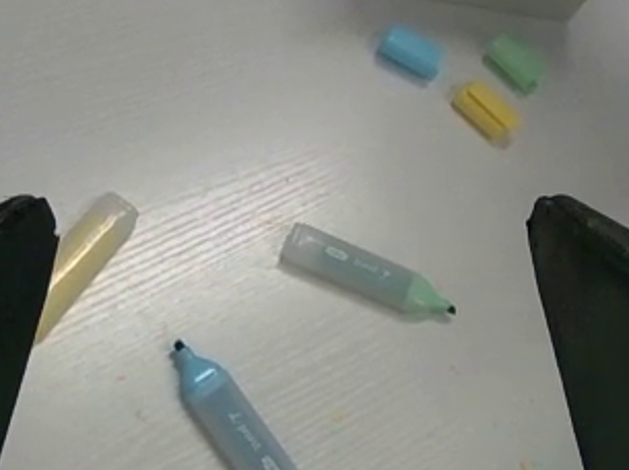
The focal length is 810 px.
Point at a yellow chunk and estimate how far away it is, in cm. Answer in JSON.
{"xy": [477, 102], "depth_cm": 53.8}
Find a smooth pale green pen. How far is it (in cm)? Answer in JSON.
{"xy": [318, 254], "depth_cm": 44.8}
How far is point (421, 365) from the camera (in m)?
0.44
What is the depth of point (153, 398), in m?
0.39
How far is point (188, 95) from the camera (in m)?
0.48
